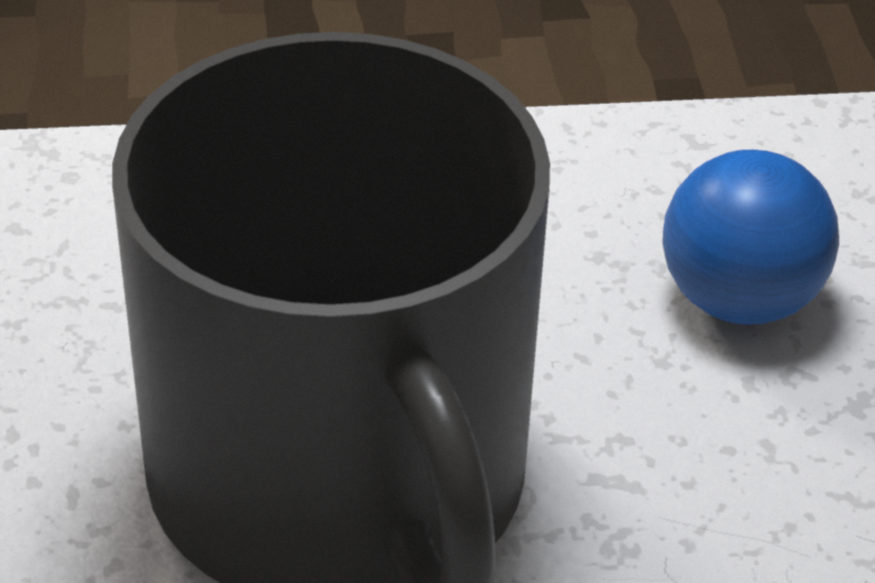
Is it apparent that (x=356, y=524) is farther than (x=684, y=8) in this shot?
No

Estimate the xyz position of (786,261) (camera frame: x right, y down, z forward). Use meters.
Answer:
(0.082, -0.007, 0.468)

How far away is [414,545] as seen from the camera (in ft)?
1.345

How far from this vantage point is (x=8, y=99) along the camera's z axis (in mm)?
1927

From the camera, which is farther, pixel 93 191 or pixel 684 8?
pixel 684 8

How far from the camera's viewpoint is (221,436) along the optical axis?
39.9 cm

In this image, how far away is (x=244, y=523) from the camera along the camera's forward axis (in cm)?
41.5

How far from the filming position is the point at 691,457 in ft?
1.523

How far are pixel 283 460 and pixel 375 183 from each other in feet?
0.277

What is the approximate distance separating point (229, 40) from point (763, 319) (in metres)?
1.572

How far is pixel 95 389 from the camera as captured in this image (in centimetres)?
47.5

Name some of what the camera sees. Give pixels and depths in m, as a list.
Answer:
- ball [750,237]: 0.467 m

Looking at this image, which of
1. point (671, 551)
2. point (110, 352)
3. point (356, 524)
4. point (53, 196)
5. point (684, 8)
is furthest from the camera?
point (684, 8)

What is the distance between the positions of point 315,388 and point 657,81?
1.627 metres

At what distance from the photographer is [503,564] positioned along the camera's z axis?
440mm

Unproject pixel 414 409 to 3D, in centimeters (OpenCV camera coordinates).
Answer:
(-0.4, 2.2, 36.9)

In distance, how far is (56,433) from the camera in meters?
0.465

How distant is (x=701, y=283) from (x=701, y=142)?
8.2 centimetres
